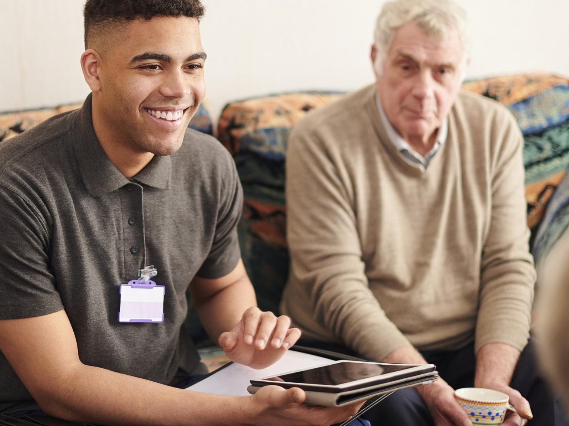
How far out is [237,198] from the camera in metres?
1.60

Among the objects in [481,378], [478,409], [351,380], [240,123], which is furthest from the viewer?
[240,123]

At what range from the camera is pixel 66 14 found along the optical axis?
2.09 meters

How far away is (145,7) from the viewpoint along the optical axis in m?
1.22

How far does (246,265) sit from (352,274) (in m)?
0.43

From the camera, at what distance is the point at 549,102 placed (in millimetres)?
2264

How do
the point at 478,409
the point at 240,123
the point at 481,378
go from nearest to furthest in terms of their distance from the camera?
the point at 478,409 < the point at 481,378 < the point at 240,123

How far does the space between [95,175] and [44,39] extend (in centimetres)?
100

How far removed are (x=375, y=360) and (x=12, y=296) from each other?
88 centimetres

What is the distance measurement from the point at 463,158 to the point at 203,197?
2.74 feet

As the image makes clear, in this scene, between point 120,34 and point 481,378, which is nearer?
point 120,34

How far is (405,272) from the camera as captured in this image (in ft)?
6.12

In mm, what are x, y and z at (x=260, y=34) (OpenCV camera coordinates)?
(-86, -632, 2338)

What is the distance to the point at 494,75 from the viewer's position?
2597 mm

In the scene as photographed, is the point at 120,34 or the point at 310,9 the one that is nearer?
the point at 120,34

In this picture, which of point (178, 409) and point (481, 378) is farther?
point (481, 378)

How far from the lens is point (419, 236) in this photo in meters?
1.90

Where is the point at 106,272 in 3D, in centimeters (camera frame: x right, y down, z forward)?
(-35, 12, 132)

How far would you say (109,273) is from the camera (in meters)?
1.32

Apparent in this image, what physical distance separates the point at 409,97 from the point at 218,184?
644 mm

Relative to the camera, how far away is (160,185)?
54.9 inches

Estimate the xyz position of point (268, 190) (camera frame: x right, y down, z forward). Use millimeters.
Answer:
(-50, -69, 2069)

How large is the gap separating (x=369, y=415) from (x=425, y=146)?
781mm
